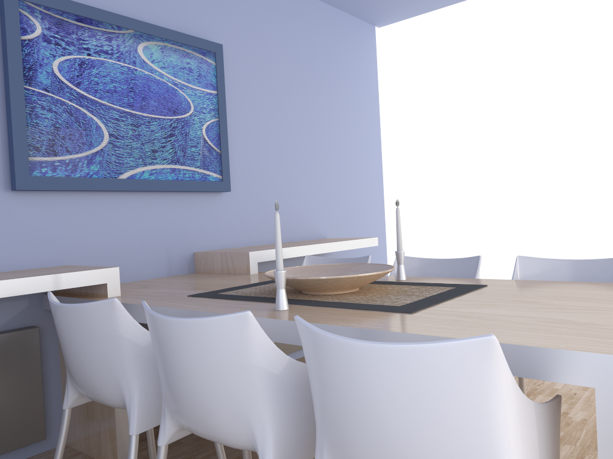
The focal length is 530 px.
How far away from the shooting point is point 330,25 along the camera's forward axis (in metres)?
4.24

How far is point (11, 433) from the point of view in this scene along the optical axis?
225 cm

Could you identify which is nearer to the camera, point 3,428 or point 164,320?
point 164,320

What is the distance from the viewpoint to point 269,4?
369cm

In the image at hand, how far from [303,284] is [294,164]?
212 cm

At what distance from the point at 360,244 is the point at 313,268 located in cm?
146

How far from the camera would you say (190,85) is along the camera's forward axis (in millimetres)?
3050

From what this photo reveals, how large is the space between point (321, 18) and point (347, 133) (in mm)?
919

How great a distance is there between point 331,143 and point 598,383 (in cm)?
338

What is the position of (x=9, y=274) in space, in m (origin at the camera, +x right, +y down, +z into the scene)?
(-1.22, 0.18, 2.17)

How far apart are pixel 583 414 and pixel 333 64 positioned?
3.01 meters

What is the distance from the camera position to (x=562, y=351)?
103 centimetres

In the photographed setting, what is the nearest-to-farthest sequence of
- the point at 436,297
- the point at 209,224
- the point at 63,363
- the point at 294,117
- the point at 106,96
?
the point at 436,297
the point at 63,363
the point at 106,96
the point at 209,224
the point at 294,117

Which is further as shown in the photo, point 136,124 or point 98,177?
point 136,124

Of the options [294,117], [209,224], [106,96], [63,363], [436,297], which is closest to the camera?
[436,297]

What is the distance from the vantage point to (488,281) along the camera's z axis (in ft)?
6.75

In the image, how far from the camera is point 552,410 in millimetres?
1097

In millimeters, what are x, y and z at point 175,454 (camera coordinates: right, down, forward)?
(-572, 986, 2323)

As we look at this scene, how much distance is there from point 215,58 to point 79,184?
1.19 m

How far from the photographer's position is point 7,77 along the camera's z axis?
2297 mm

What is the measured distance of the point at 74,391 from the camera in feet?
6.20

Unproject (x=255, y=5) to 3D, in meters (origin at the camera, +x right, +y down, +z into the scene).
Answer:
(-0.34, -1.51, 3.58)

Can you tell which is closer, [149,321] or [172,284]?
[149,321]
